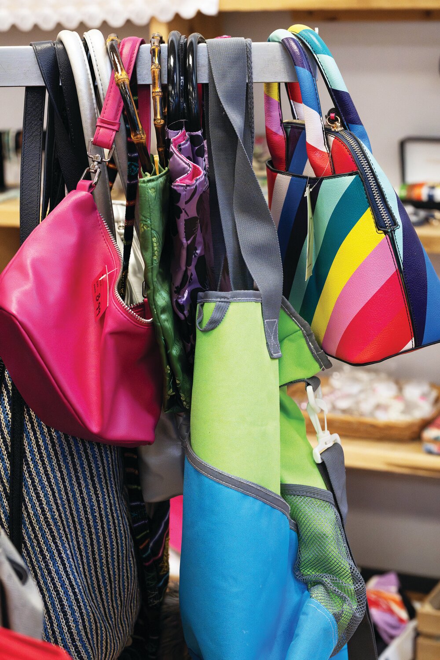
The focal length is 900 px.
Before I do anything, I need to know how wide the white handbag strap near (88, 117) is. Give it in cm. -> 1.6 cm
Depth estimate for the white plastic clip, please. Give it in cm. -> 105.9 cm
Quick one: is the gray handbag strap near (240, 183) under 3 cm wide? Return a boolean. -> false
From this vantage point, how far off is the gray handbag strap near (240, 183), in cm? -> 94.3 cm
